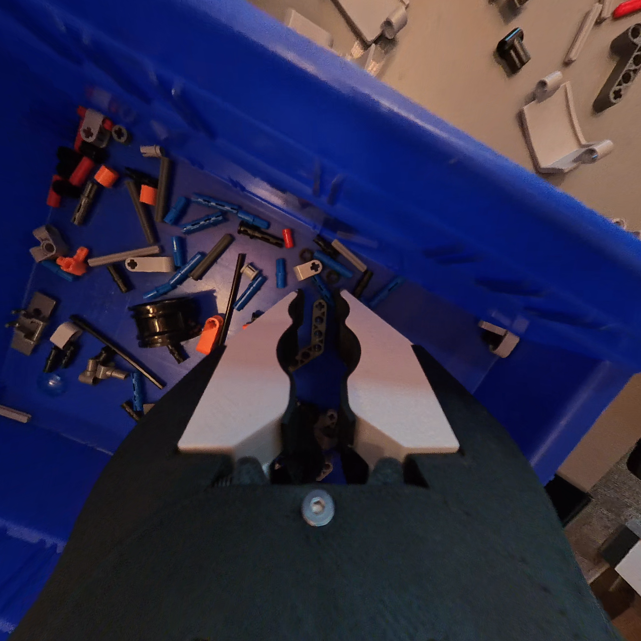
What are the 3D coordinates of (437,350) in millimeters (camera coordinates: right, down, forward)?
(70, 18, 161)

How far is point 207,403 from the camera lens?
0.241 feet

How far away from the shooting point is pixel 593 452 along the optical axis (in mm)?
179

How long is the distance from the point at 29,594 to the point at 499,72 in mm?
317

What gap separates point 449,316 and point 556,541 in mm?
121

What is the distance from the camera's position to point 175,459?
0.199 feet

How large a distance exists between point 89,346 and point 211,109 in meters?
0.154

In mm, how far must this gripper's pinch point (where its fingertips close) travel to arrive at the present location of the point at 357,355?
66

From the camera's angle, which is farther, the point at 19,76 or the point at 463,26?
the point at 463,26

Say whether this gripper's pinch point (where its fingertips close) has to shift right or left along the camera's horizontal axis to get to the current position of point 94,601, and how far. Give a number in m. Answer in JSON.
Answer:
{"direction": "left", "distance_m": 0.033}

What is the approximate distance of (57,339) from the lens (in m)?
0.149

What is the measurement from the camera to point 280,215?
0.471 feet

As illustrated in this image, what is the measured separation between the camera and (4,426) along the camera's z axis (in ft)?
0.517

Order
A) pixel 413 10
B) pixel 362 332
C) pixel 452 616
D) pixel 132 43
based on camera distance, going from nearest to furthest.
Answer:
pixel 452 616, pixel 132 43, pixel 362 332, pixel 413 10

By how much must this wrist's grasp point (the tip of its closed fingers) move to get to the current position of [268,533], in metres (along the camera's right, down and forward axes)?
(-0.009, 0.052, -0.106)

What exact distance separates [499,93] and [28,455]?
31.9cm

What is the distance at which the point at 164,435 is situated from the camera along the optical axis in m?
0.066

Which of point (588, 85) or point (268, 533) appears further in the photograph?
point (588, 85)

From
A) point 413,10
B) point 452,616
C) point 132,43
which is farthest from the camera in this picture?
point 413,10

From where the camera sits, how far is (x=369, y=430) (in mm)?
67

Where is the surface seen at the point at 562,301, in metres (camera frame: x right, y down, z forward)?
(0.074, -0.006, 0.083)

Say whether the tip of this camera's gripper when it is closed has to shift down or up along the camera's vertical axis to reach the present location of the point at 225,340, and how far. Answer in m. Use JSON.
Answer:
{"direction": "down", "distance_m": 0.027}

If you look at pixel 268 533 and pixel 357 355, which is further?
pixel 357 355

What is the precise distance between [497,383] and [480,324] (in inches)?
1.39

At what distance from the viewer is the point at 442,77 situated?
135mm

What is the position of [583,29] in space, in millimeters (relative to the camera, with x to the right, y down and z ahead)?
(125, -138, 128)

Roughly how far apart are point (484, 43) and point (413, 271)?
4.61 inches
